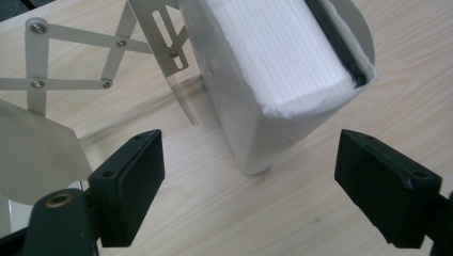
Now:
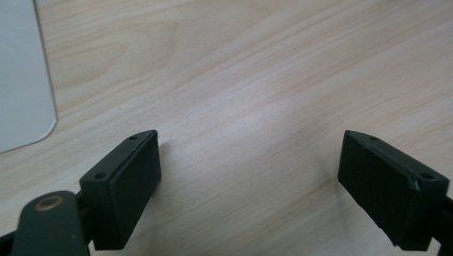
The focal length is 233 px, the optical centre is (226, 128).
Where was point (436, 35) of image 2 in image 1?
[275, 206]
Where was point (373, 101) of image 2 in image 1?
[233, 247]
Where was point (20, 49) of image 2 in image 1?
hidden
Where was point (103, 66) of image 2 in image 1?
hidden
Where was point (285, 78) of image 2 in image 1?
[192, 235]
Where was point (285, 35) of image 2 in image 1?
[195, 210]
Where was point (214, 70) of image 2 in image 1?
[159, 232]
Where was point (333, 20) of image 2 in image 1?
[221, 199]
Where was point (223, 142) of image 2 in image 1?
out of view
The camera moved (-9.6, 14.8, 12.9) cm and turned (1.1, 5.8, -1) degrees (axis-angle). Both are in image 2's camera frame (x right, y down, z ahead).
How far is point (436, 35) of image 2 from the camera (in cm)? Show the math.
Same point in image 1: (275, 206)
Lens distortion: small
Corrected for the turn = (275, 206) rotated by (-1.1, -5.8, 1) degrees = (250, 210)
Parallax in x = 250 − 436 = -186 px
Pixels from centre = 250 − 226 = 24 px
Depth = (focal length × move right − pixels from centre × move ahead) / parallax = (233 × (-9.6) − 24 × 12.9) / (-186) = (-2236.8 − 309.6) / (-186) = -2546.4 / (-186) = 13.7 cm
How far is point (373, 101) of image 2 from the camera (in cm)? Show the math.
Same point in image 1: (233, 247)
Lens distortion: small
Corrected for the turn = (233, 247) rotated by (-1.1, -5.8, 1) degrees = (207, 253)
Parallax in x = 207 − 373 = -166 px
Pixels from centre = 207 − 226 = -19 px
Depth = (focal length × move right − pixels from centre × move ahead) / parallax = (233 × (-9.6) − (-19) × 12.9) / (-166) = (-2236.8 − (-245.1)) / (-166) = -1991.7 / (-166) = 12.0 cm
